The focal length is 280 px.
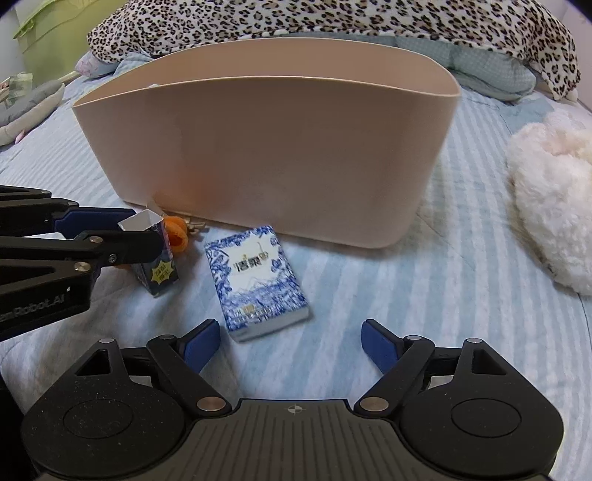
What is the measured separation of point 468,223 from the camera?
0.21 meters

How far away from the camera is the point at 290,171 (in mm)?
144

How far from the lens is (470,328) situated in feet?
0.50

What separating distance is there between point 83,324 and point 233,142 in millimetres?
167

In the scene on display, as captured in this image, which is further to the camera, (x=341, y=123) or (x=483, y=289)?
(x=483, y=289)

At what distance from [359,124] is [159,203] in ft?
0.56

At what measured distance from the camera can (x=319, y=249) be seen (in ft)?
0.64

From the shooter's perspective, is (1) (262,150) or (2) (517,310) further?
(2) (517,310)

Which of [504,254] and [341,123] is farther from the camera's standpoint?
[504,254]

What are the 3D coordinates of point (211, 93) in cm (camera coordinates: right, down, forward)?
(-4.0, -8.0, 11.1)

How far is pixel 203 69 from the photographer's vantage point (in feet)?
0.90

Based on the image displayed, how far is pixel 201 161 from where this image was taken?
0.504ft

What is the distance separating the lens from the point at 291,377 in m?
0.14

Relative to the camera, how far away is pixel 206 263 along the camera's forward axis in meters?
0.19

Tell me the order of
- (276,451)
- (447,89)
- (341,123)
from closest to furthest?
1. (276,451)
2. (341,123)
3. (447,89)

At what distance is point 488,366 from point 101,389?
11.7 centimetres

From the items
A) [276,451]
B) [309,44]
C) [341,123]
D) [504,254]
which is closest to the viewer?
[276,451]

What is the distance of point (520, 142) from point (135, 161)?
398mm

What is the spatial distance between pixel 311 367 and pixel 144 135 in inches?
6.88

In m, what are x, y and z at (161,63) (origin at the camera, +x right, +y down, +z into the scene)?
(-0.157, -0.230, 0.236)

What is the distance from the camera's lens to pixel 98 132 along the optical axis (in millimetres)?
153

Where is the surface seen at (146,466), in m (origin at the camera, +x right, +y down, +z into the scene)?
(-0.027, 0.038, 0.034)

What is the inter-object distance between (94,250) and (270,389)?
113 mm
